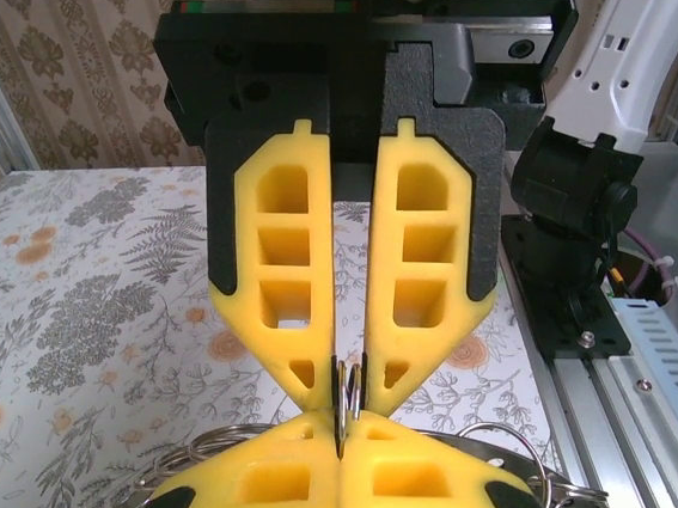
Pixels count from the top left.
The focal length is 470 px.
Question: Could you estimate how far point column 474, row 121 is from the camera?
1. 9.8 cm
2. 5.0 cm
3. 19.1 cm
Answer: 1

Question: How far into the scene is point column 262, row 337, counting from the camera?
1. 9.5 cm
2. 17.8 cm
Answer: 1

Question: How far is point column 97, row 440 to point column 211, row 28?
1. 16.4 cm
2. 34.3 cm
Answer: 2

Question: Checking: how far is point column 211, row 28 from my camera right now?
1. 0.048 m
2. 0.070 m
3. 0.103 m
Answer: 3

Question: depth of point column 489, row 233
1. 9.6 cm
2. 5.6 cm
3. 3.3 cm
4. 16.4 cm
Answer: 1

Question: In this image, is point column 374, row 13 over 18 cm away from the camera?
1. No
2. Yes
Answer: 1

